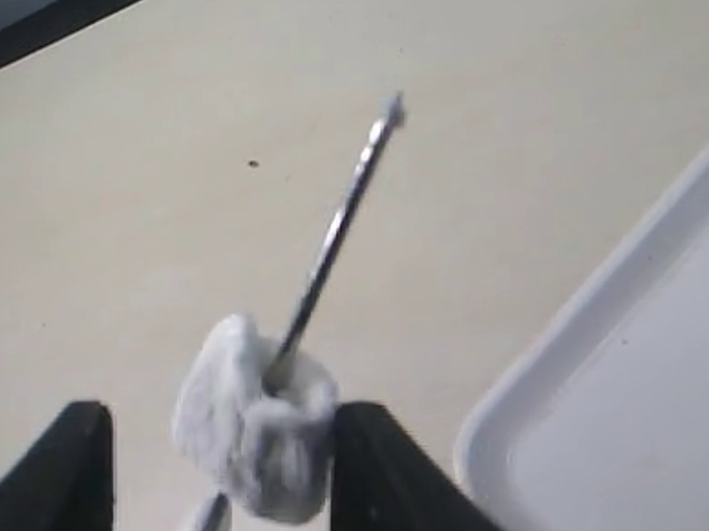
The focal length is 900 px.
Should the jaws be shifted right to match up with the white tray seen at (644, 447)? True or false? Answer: True.
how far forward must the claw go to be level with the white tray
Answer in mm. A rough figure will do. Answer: 163
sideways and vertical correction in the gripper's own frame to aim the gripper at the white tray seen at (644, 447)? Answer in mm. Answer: right: 145 / down: 109
